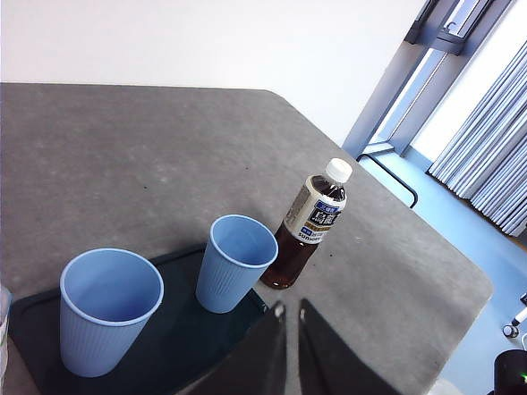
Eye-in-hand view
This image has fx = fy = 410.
The gripper's remaining advance to be level with the tray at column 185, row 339 is 11.1 inches.
The horizontal and vertical correction to target the tray is 4.9 inches left and 8.9 inches down.
Seen from the wrist camera, the blue cup at column 242, row 246 is offset from the fingertips by 2.6 inches left.
